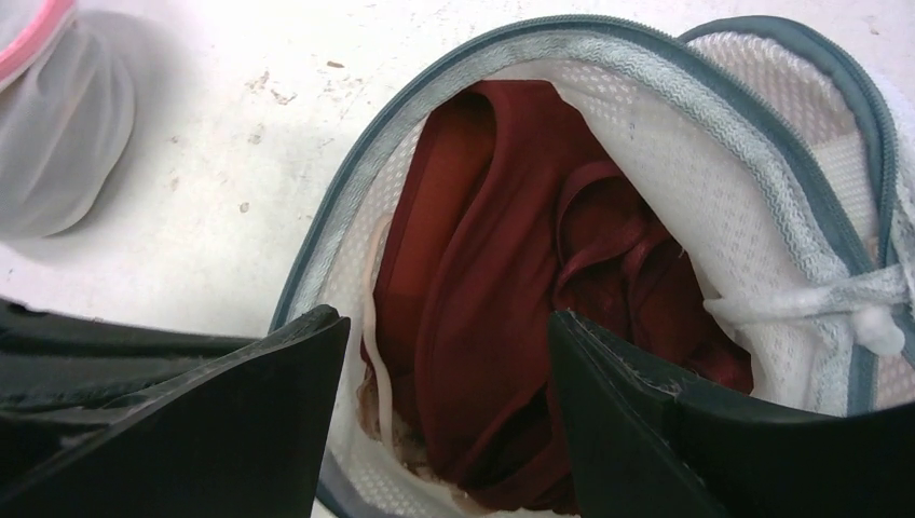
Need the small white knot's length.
12 mm.

